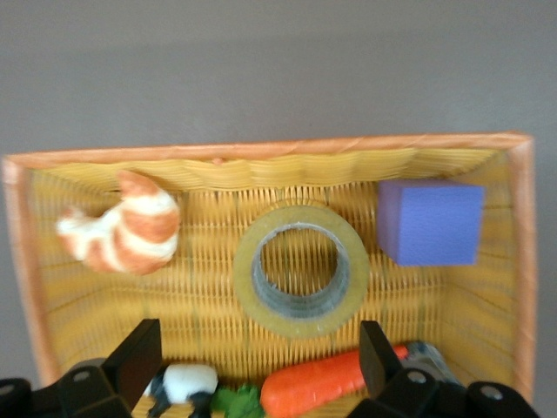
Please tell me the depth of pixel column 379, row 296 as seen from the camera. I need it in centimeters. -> 32.4 cm
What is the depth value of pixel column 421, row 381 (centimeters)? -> 10.1 cm
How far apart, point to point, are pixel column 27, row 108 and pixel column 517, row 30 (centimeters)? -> 44.6 cm
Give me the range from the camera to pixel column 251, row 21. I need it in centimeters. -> 29.6 cm
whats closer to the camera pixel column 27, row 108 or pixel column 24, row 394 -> pixel column 24, row 394
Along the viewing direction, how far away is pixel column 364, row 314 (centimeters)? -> 32.7 cm
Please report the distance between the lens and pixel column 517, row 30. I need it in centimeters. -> 29.4 cm
